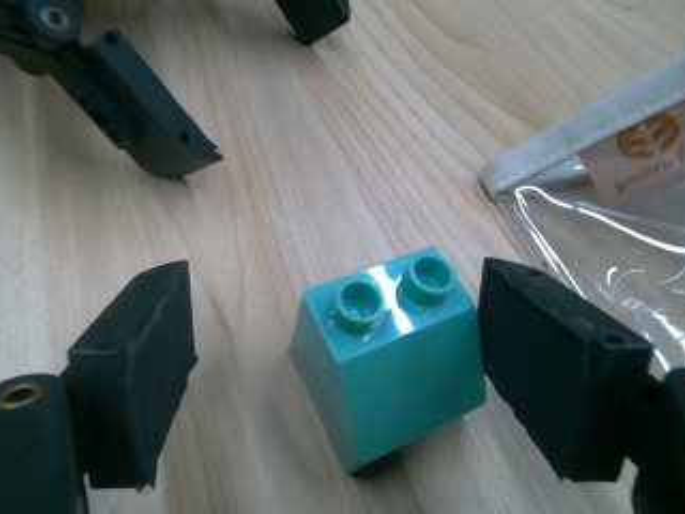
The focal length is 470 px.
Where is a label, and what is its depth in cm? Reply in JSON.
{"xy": [662, 146], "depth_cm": 11.5}
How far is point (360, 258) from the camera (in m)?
0.131
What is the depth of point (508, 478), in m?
0.103
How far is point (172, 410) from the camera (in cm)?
7.7
